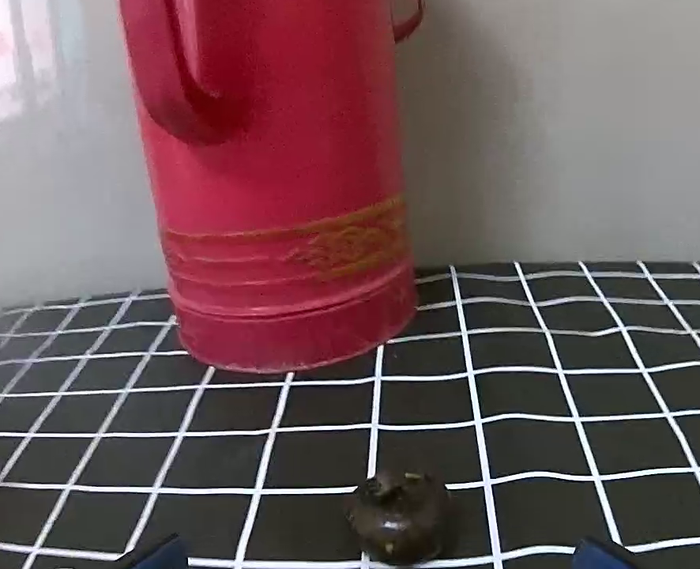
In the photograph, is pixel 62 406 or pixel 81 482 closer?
pixel 81 482

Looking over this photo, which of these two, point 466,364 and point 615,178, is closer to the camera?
point 466,364

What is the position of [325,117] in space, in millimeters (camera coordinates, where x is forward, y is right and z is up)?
(269, -12, 79)

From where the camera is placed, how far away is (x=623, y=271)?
0.386 metres

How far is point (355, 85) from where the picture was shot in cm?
27.4

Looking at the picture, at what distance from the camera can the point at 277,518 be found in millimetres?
207

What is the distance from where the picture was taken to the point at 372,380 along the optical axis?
288mm

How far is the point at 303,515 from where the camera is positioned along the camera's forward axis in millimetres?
207

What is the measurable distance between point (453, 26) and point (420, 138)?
83 mm

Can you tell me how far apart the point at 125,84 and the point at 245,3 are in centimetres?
19.8

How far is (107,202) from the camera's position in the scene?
42.6 cm

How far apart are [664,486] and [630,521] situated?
0.087 ft

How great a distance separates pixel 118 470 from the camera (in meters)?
0.242

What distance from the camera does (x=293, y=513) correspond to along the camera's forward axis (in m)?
0.209

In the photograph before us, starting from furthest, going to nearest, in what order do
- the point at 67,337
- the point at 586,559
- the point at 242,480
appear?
1. the point at 67,337
2. the point at 242,480
3. the point at 586,559

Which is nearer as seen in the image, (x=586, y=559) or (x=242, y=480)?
(x=586, y=559)

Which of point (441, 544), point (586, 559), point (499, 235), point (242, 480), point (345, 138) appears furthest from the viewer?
point (499, 235)

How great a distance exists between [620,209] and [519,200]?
0.258 feet

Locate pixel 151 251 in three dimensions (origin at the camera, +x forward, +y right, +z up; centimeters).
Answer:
(43.7, -15.2, 2.9)

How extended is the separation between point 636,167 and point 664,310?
4.80 inches

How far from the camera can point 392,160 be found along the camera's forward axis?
0.310m

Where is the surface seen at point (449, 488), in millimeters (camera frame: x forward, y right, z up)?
(213, 38, -77)

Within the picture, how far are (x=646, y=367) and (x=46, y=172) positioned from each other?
17.22 inches
